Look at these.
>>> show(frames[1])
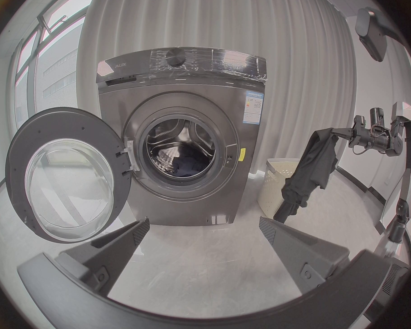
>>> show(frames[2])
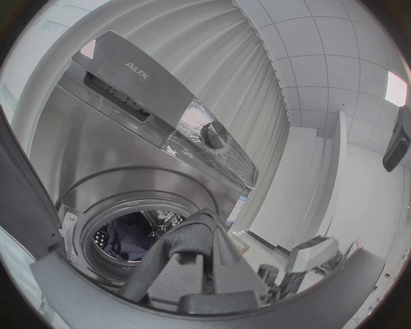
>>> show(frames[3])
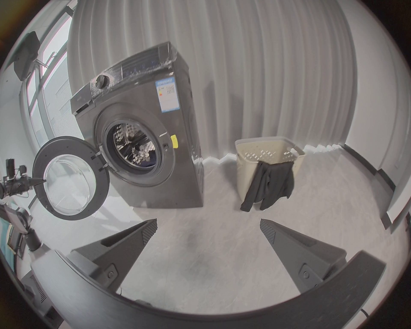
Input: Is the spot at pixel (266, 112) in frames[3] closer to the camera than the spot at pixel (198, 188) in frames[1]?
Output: no
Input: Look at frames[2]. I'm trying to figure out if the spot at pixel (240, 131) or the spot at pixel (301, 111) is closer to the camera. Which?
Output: the spot at pixel (240, 131)
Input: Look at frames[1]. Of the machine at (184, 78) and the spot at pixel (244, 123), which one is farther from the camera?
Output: the spot at pixel (244, 123)
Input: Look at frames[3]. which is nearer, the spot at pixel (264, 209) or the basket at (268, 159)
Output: the spot at pixel (264, 209)
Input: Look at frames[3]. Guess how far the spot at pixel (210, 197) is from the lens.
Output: 0.78 m
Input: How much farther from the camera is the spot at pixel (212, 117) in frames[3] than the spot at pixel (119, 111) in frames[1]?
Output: 0.59 m
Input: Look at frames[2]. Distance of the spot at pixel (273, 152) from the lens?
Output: 1.86 m
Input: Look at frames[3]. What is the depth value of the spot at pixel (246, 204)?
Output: 0.53 m
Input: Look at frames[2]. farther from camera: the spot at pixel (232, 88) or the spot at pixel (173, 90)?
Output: the spot at pixel (232, 88)
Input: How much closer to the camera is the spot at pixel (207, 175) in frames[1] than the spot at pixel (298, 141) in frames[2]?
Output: 1.65 m
